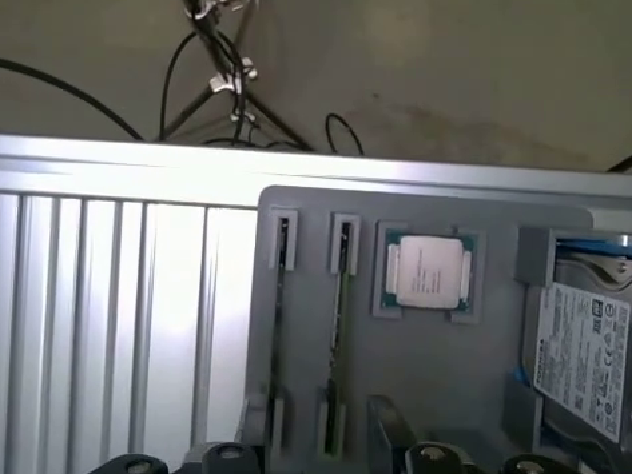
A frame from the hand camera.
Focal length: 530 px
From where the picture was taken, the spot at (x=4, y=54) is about 1.104 meters away.
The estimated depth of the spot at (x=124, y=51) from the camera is 1.127 meters.
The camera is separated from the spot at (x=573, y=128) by 1.217 meters.
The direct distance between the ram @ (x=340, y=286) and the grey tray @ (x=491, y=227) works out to 0.100 meters.
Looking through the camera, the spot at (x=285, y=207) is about 0.309 meters away.
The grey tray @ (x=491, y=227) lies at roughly 0.331 meters from the camera.
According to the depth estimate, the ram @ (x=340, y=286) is 0.323 meters from the camera.
